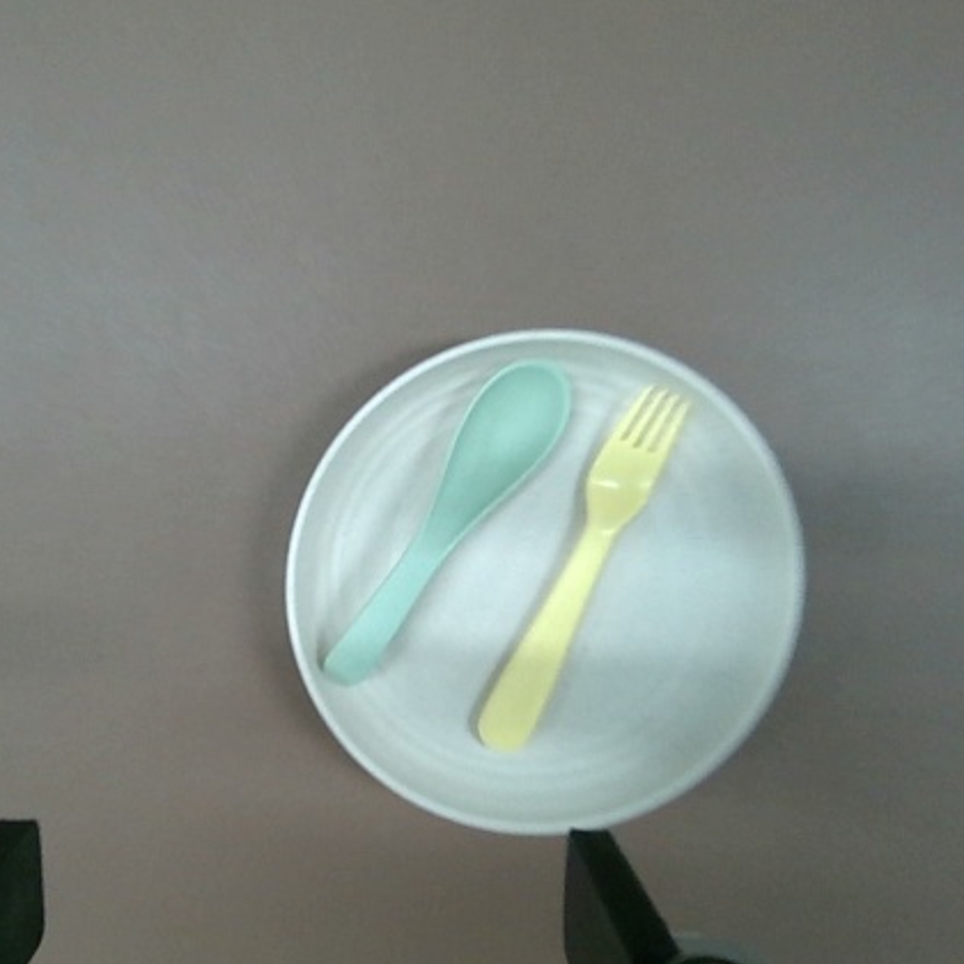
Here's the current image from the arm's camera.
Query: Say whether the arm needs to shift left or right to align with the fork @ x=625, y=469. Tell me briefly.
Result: Confirmed: right.
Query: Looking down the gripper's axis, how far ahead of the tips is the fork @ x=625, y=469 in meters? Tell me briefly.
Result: Still 0.195 metres.
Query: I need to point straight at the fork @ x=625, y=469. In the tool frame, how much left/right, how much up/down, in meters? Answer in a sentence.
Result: It's 0.115 metres right and 0.074 metres up.
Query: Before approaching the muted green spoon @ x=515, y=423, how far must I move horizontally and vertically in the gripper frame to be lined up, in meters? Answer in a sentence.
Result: Go 0.069 metres right and 0.092 metres up.
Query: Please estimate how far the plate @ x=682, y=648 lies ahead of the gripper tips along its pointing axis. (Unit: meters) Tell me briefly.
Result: 0.198 metres or so.
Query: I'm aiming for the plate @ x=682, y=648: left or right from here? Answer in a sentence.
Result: For the plate @ x=682, y=648, it's right.
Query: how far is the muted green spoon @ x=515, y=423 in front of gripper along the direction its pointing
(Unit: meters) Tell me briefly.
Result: Something like 0.187 metres.
